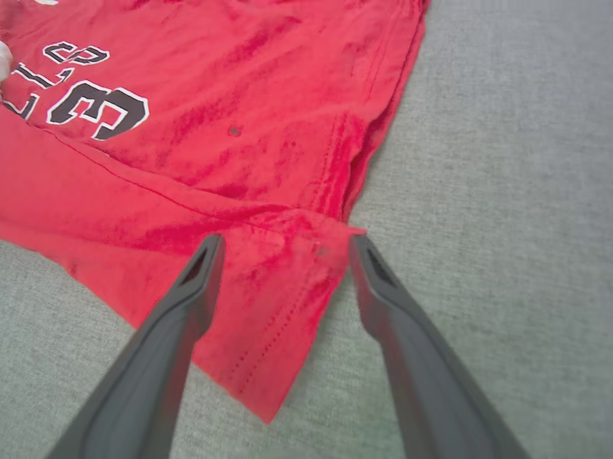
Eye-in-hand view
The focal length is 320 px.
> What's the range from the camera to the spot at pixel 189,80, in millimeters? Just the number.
195
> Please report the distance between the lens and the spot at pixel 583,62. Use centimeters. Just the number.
17.4
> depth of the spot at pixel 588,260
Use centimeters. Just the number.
12.8
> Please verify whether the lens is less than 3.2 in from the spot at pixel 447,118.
No
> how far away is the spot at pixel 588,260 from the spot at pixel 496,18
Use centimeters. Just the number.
16.1
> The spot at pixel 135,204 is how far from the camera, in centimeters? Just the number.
15.2
